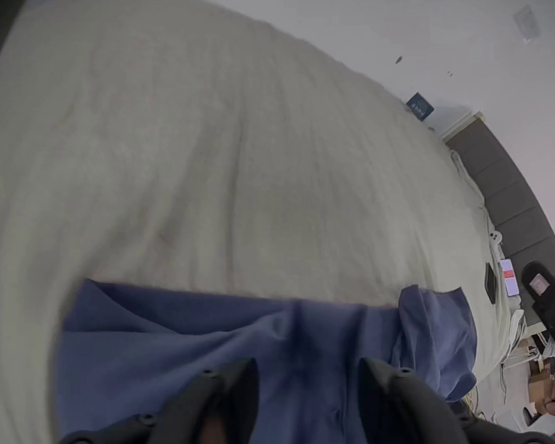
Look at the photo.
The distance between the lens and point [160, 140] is 20.5 cm.
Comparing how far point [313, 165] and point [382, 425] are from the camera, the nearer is point [382, 425].
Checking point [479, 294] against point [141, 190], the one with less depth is point [141, 190].
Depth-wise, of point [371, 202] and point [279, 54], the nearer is point [371, 202].
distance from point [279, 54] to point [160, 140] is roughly 43.8 cm
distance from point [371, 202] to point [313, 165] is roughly 10.5 cm
